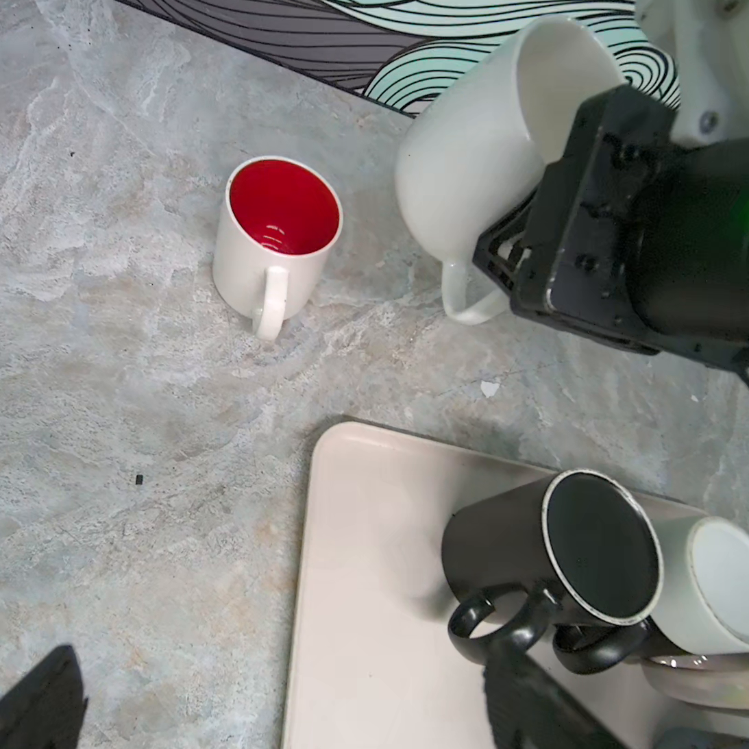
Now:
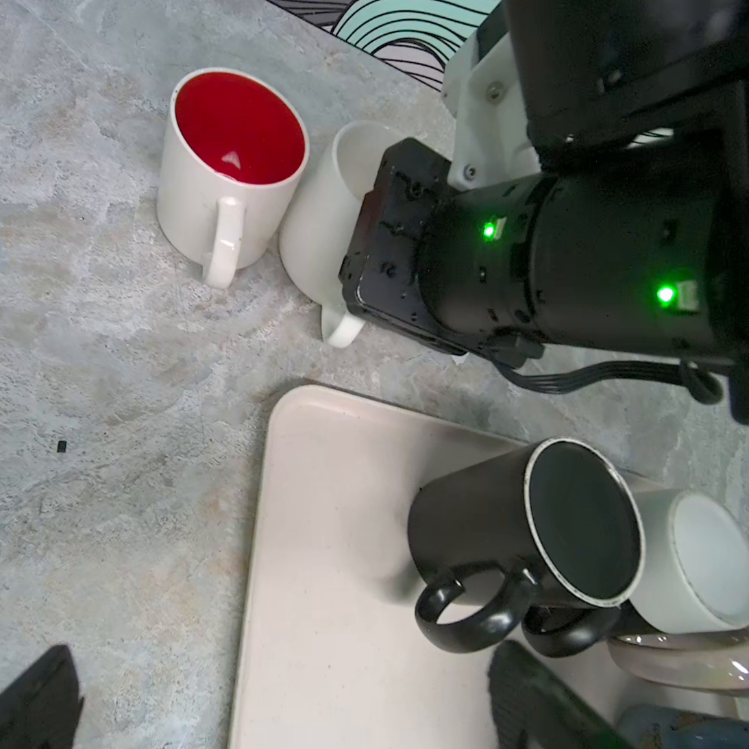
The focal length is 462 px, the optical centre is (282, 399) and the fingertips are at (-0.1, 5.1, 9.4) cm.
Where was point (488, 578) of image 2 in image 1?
[513, 597]
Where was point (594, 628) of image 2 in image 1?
[620, 647]
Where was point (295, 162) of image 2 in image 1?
[330, 234]
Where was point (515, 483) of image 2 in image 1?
[535, 511]
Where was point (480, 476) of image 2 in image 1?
[505, 504]
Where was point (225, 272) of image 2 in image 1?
[273, 328]
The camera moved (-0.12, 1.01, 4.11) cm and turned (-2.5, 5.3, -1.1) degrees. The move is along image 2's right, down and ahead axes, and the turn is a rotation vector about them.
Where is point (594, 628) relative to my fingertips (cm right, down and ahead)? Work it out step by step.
Same point in image 1: (620, 647)
Lens distortion: small
Corrected for the turn = (620, 647) rotated by (2.5, -5.3, 1.1) degrees = (548, 614)
Shift in x = 548 - 594 = -46 px
Pixels from centre = 548 - 282 = 266 px
Depth = (focal length × move right - pixels from centre × move ahead) / shift = (462 × (-0.12) - 266 × 4.11) / (-46) = (-55.44 - 1093.26) / (-46) = -1148.7 / (-46) = 25.0 cm
Right of the camera ≈ 17.0 cm
Down from the camera ≈ 11.6 cm
Offset = (right, down, depth) - fingertips = (17.0, 11.6, 25.0) - (-0.1, 5.1, 9.4) = (17.1, 6.5, 15.6) cm
If I closed now, would that point be between the fingertips? no
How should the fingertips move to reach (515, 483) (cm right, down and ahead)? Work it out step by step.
Same point in image 1: (535, 511)
Lens distortion: small
Corrected for the turn = (535, 511) rotated by (2.5, -5.3, 1.1) degrees = (478, 490)
Shift in x = 478 - 515 = -37 px
Pixels from centre = 478 - 282 = 196 px
Depth = (focal length × move right - pixels from centre × move ahead) / shift = (462 × (-0.12) - 196 × 4.11) / (-37) = (-55.44 - 805.56) / (-37) = -861 / (-37) = 23.3 cm
Right of the camera ≈ 11.8 cm
Down from the camera ≈ 4.0 cm
Offset = (right, down, depth) - fingertips = (11.8, 4.0, 23.3) - (-0.1, 5.1, 9.4) = (11.9, -1.1, 13.9) cm
If I closed now, would that point be between the fingertips? no
